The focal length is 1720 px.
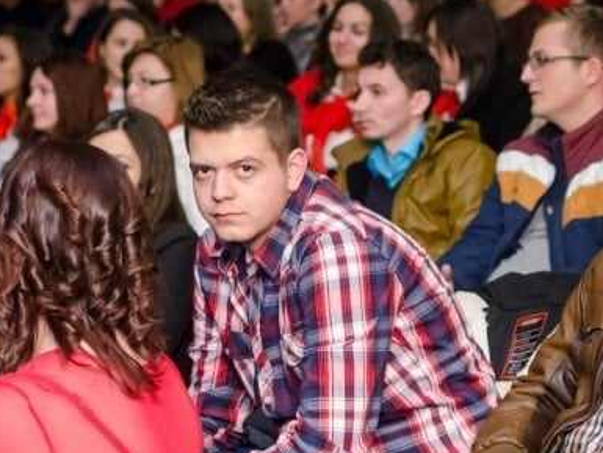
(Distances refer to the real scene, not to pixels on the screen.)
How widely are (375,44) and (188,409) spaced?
7.78ft

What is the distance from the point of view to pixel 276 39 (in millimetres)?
5931

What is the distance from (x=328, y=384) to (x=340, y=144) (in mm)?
2091

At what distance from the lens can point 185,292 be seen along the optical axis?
344 cm

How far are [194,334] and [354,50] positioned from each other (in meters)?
2.13

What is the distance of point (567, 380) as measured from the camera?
2.79 metres

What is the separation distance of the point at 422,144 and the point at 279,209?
5.08 feet

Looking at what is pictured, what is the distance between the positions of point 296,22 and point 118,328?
4468 mm

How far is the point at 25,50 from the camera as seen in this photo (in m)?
5.49

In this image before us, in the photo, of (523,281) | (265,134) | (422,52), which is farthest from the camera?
(422,52)

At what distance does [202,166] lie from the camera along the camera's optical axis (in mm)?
2803

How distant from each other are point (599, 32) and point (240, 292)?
1.26 metres

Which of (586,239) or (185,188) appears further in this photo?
(185,188)

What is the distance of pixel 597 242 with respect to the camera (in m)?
3.59

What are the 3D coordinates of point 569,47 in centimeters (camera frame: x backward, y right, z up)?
(-374, 58, 39)

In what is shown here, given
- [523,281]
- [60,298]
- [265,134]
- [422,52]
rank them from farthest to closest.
[422,52], [523,281], [265,134], [60,298]

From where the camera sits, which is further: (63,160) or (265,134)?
(265,134)

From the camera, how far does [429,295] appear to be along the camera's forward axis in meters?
2.83

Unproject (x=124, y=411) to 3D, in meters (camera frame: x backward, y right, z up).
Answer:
(-1.96, -0.20, -0.21)

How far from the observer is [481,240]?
12.7 feet

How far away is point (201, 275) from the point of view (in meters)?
2.98

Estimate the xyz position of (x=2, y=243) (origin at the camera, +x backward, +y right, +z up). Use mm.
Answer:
(-1994, -348, -20)
